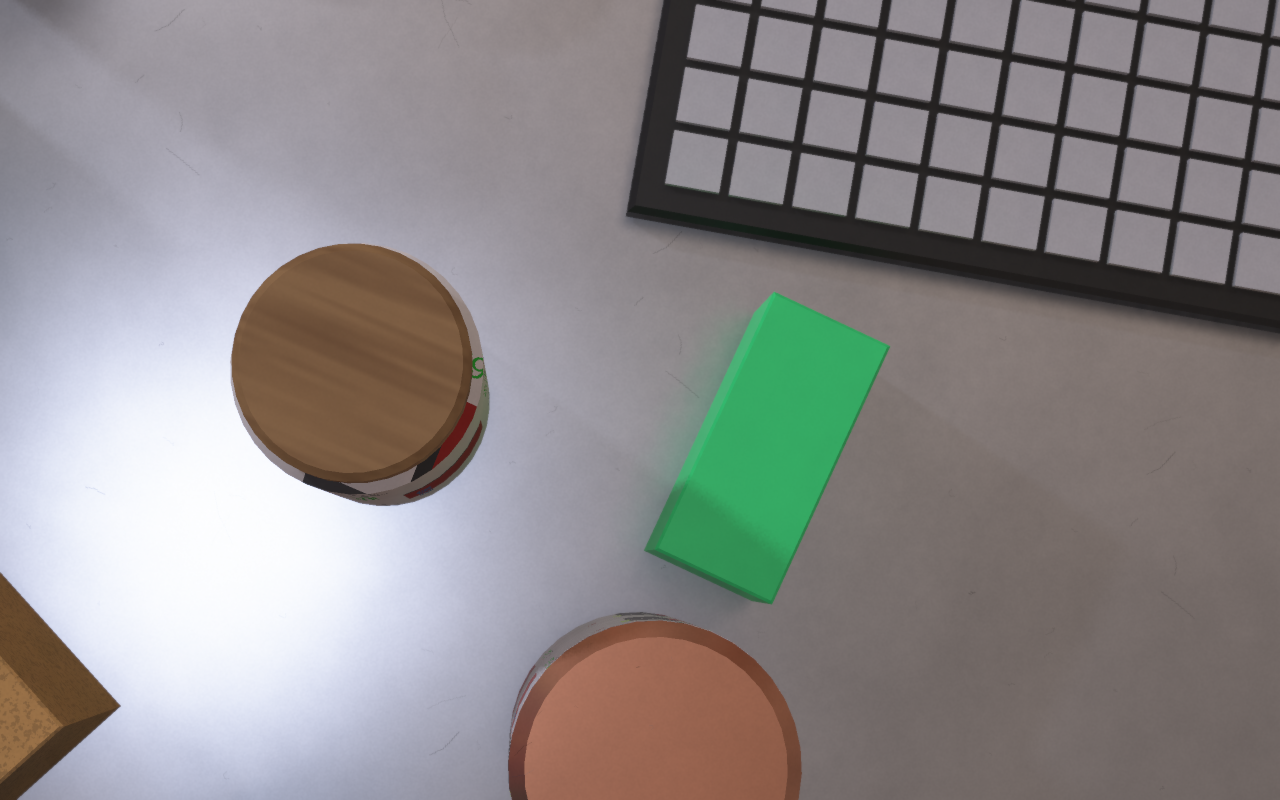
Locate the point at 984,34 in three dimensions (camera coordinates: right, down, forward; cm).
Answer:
(10.2, -10.8, 71.5)

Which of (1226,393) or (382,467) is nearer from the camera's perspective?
(382,467)

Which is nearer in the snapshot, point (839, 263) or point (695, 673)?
point (695, 673)

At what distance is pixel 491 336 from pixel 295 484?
0.238 ft

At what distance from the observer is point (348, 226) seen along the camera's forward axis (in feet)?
2.360

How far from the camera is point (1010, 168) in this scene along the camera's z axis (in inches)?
28.07

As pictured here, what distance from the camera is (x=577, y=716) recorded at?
604 mm

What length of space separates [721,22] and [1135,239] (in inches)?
5.43

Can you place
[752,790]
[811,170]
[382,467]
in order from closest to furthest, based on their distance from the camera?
[382,467] → [752,790] → [811,170]

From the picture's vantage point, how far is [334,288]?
0.570m

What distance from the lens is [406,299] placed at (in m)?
0.570

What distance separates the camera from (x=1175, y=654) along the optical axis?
0.723 m

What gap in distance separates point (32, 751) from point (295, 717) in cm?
10.7

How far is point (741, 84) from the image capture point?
2.342 feet

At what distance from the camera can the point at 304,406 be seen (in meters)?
0.567

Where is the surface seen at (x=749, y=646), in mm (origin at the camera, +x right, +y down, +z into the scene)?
(32, 73, 717)

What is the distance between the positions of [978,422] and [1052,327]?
37 mm
